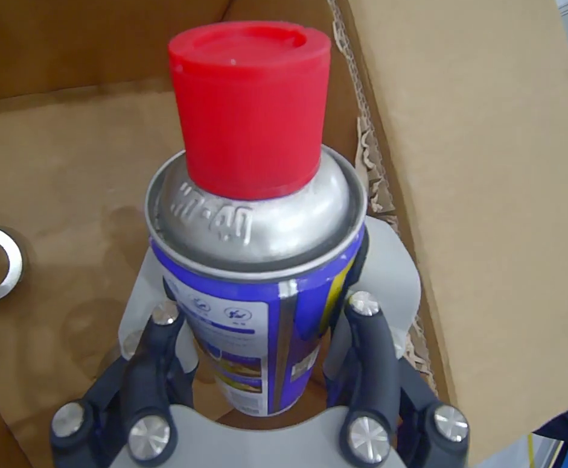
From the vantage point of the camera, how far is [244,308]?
7.4cm

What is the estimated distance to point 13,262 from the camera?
16.9cm

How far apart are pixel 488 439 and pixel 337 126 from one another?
0.622 feet

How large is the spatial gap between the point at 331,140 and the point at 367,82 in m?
0.031

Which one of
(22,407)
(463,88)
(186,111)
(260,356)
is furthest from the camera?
(22,407)

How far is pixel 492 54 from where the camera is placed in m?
0.138

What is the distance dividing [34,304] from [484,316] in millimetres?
274

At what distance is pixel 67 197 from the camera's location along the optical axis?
0.628 feet

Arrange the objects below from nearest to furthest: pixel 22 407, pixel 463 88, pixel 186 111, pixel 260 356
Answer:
pixel 186 111
pixel 260 356
pixel 463 88
pixel 22 407

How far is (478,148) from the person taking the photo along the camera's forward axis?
0.456 feet

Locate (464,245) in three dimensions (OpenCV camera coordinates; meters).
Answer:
(0.087, 0.005, 0.141)

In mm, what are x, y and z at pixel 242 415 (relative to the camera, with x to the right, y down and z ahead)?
(-37, 158, 243)

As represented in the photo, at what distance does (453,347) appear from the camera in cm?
14.4

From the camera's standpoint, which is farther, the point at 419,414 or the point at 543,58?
the point at 543,58

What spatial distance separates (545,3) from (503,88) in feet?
0.201

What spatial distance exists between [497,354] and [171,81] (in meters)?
0.287

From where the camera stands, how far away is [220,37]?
0.062 meters

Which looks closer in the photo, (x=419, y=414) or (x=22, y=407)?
(x=419, y=414)

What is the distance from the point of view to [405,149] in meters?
0.130

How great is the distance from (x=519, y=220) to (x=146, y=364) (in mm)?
179

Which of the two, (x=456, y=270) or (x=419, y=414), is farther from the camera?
(x=456, y=270)

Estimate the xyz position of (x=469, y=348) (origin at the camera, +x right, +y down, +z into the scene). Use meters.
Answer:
(0.095, 0.058, 0.145)

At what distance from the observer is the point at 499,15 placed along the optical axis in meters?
0.138
